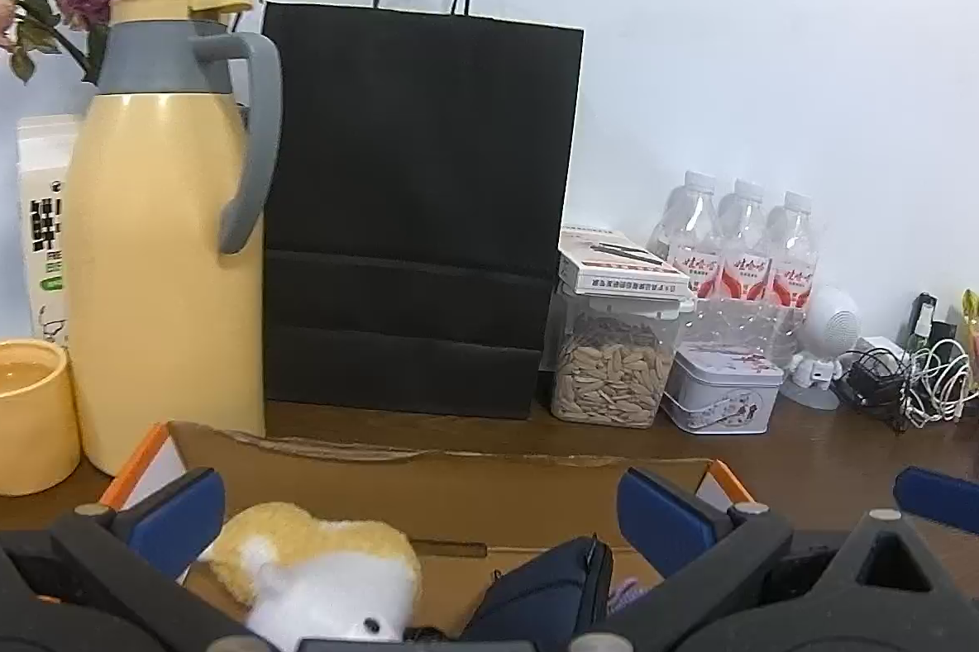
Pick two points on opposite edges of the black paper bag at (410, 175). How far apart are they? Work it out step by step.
Real span ≈ 32.6 cm
Opposite edges: (391, 411), (424, 12)
Span in pixels = √((424 − 391)² + (411 − 12)²) = 400 px
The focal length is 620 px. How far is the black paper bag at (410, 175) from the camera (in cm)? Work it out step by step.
Depth = focal length × real span ÷ span in pixels = 620 × 32.6 ÷ 400 = 50.5 cm
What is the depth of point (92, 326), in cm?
34.4
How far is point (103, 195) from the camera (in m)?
0.319
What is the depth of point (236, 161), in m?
0.349
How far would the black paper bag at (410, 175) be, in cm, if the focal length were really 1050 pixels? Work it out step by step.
Depth = focal length × real span ÷ span in pixels = 1050 × 32.6 ÷ 400 = 85.6 cm
